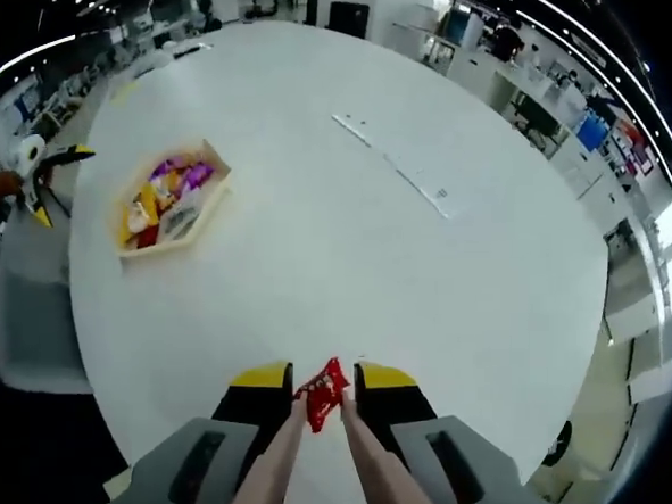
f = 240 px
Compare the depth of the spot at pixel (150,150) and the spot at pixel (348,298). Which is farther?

The spot at pixel (150,150)

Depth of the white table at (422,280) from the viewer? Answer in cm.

About 28.6cm

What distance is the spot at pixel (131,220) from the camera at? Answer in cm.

About 23.8cm

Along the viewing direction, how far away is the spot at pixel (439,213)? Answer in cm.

About 33.9cm

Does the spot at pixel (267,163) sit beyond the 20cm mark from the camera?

Yes

